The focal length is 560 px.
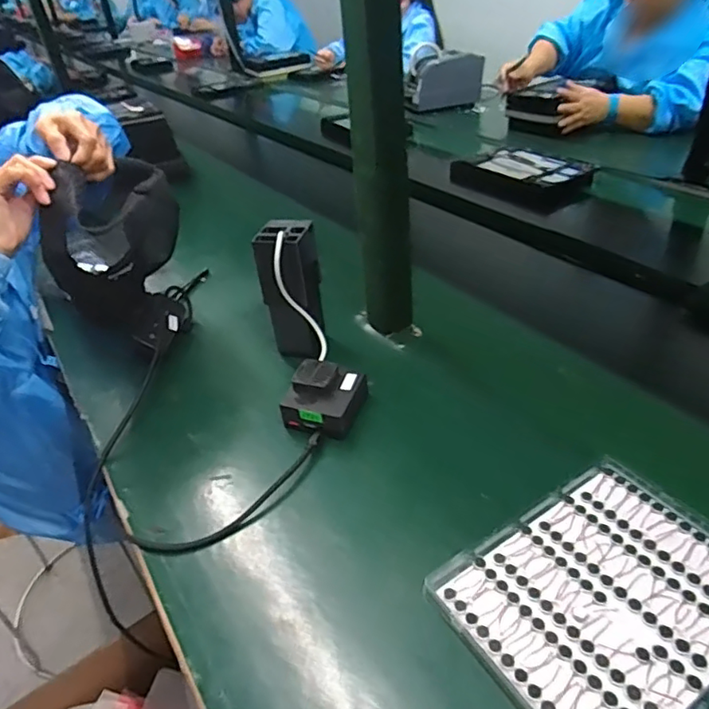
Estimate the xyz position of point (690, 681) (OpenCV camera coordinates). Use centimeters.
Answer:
(21.7, 21.1, 36.3)

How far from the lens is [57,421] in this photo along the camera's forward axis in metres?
0.796

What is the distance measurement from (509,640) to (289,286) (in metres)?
0.397

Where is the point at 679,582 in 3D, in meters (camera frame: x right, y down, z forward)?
(0.240, 0.169, 0.416)

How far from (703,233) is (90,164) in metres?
1.005

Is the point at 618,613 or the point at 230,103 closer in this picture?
the point at 618,613

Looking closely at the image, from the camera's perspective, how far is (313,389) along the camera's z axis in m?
0.583

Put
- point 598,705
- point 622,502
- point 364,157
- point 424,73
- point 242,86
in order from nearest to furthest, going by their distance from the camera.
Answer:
point 598,705, point 622,502, point 364,157, point 424,73, point 242,86

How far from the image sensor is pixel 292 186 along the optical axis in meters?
2.514

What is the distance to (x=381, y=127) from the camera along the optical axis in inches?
22.03

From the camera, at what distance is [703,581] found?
16.31 inches

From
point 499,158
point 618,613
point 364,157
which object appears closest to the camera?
point 618,613

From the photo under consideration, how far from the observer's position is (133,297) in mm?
696

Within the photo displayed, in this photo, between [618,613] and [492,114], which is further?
[492,114]

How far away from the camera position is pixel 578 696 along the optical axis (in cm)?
36.3

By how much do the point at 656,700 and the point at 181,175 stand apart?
1222mm

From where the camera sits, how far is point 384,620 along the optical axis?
757mm

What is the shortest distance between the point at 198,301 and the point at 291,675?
1.820ft

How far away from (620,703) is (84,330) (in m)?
0.647

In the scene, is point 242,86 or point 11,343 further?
point 242,86

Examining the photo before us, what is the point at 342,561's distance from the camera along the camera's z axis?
808 mm

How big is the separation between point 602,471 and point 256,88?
2091 millimetres

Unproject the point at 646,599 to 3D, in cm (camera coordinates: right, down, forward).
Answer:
(21.2, 17.8, 40.9)
